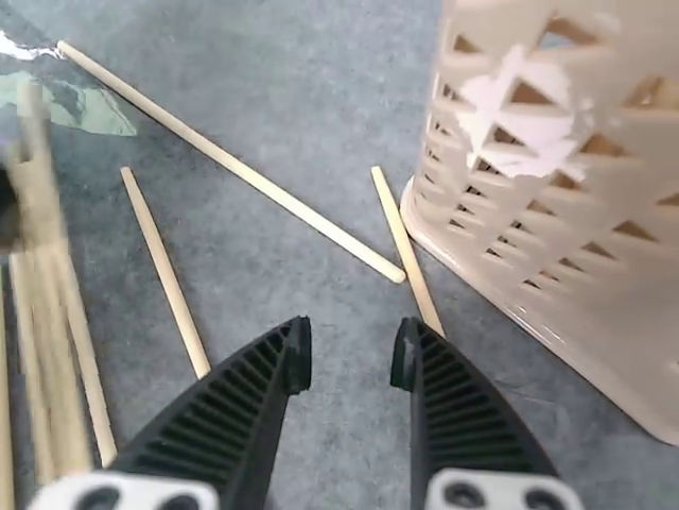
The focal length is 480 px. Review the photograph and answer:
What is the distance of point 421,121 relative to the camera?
216 millimetres

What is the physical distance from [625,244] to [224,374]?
9.1 centimetres

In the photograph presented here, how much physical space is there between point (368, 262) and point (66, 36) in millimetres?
190

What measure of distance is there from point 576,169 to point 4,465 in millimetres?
223

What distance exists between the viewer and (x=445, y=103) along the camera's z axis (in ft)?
0.369

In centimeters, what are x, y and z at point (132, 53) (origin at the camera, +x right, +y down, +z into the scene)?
(-10.6, -9.8, 23.3)

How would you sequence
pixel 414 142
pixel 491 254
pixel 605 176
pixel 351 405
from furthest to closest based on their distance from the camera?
pixel 414 142
pixel 351 405
pixel 491 254
pixel 605 176

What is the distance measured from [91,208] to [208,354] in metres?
0.085

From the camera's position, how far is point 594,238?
10.9 centimetres

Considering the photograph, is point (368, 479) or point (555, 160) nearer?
point (555, 160)

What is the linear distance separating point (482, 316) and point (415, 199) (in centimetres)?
5.5

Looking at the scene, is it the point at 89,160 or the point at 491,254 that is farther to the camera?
the point at 89,160

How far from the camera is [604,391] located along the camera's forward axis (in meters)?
0.181

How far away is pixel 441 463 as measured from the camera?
8.2cm

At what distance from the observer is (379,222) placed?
20.5 cm

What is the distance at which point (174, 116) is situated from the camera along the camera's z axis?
0.223 metres

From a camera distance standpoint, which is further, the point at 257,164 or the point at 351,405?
the point at 257,164

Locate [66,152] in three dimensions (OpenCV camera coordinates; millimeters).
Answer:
(-131, -47, 221)

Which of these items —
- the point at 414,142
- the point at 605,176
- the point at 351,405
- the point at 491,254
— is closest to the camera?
the point at 605,176

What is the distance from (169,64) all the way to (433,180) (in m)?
0.153

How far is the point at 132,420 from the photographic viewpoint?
190 millimetres

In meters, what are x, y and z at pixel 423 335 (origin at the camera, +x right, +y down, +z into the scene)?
(0.019, 0.021, 0.124)

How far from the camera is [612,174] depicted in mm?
89
